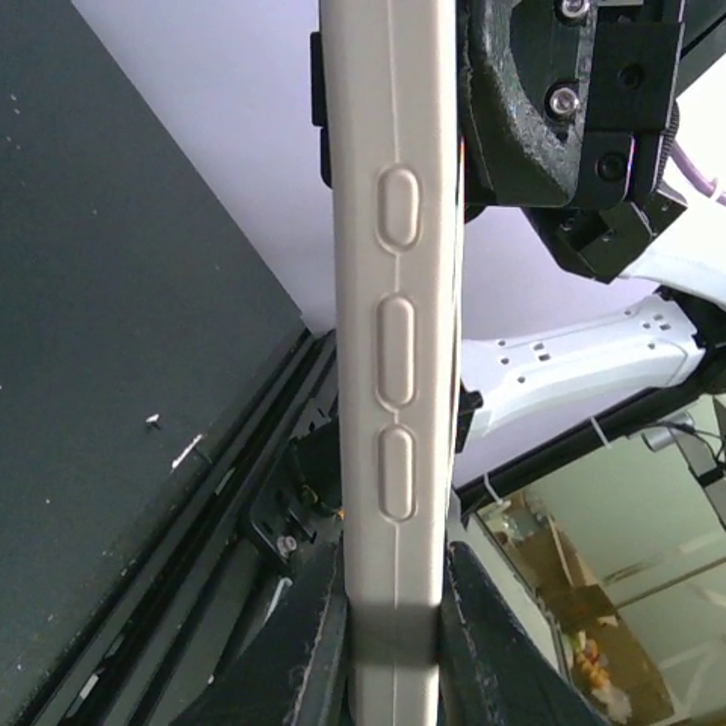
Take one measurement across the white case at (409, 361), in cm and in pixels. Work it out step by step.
Physical size: about 1.3 cm
Edge pixels: (338, 364), (457, 360)
Size in the image = sqrt((457 - 338)^2 + (364 - 360)^2) = 119 px
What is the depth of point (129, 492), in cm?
31.8
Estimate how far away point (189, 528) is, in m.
0.348
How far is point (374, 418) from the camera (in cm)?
6.7
